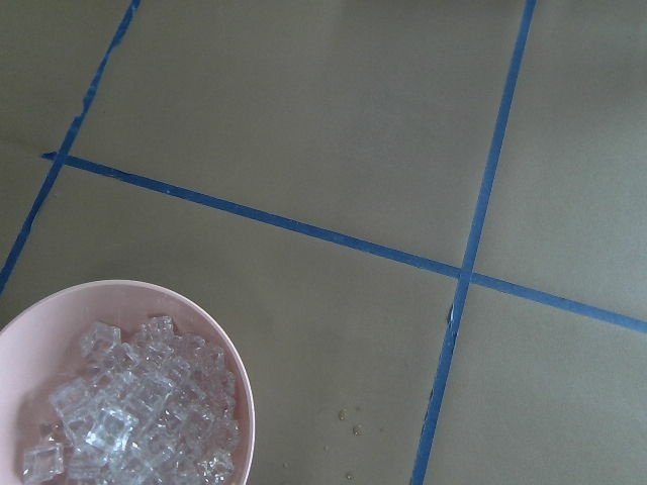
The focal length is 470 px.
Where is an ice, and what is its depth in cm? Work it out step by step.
Position in the image: (43, 460)
Opposite edges: (24, 463), (63, 463)
Size in pixels = 63 − 24 = 39 px
True size ≈ 2.9 cm
Distance from the camera = focal length × true size / size in pixels = 470 × 2.9 / 39 = 34.9 cm
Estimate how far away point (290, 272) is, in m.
0.427
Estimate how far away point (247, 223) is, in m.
0.438
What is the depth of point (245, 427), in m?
0.326
